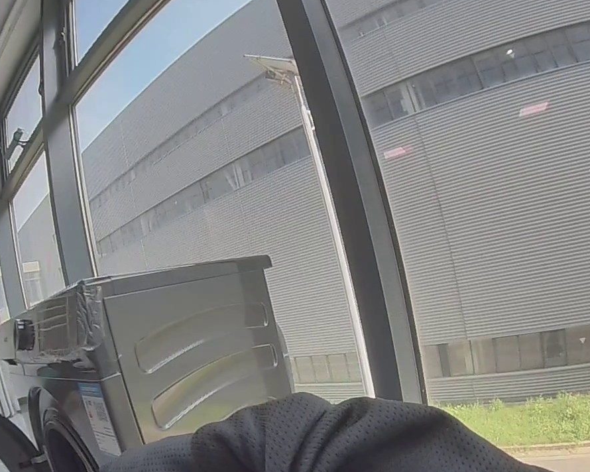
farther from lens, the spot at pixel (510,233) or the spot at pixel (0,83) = spot at pixel (0,83)
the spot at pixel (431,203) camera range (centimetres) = 72
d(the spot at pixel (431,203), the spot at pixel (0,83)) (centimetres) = 335
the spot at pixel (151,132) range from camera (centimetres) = 132
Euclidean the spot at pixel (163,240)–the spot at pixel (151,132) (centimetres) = 45
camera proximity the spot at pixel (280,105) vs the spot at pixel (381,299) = spot at pixel (381,299)
